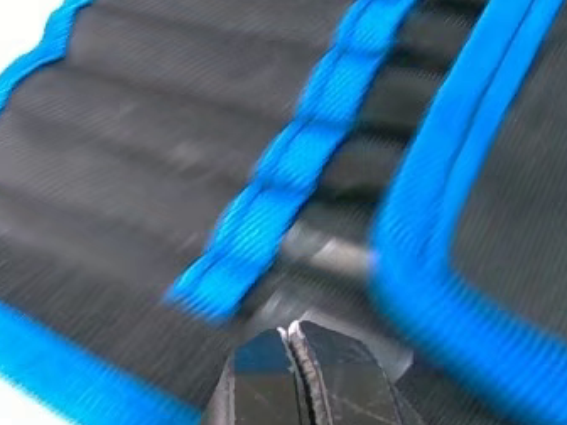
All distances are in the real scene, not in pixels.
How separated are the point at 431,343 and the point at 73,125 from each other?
88mm

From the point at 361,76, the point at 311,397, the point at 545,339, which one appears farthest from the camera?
the point at 361,76

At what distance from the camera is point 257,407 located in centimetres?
6.8

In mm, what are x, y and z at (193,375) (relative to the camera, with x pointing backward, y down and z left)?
(-103, 26, 14)

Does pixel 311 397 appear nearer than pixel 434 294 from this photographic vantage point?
Yes

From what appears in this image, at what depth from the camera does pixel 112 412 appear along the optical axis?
101 millimetres

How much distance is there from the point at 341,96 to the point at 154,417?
0.070 metres

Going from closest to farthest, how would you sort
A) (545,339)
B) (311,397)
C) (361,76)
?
(311,397) → (545,339) → (361,76)

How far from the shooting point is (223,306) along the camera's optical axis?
11.0 cm

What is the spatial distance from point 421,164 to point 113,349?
0.062 meters

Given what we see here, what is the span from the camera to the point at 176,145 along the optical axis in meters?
0.135

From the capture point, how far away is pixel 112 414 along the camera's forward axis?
0.100 meters

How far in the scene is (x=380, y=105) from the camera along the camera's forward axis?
5.09 inches

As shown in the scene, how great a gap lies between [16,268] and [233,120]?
0.051m

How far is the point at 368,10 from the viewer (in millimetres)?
147

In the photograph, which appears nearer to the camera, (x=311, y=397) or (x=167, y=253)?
(x=311, y=397)

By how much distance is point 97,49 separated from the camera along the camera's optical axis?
16.0 centimetres

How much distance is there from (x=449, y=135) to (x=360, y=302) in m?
0.036

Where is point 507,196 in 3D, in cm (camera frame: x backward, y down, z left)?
(-11.6, -0.2, -3.7)

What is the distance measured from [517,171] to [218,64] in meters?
0.067

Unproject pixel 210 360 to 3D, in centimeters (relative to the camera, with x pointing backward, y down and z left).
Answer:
(-10.4, 2.3, 1.2)

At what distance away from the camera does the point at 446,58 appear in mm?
134

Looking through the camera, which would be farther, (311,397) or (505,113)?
(505,113)
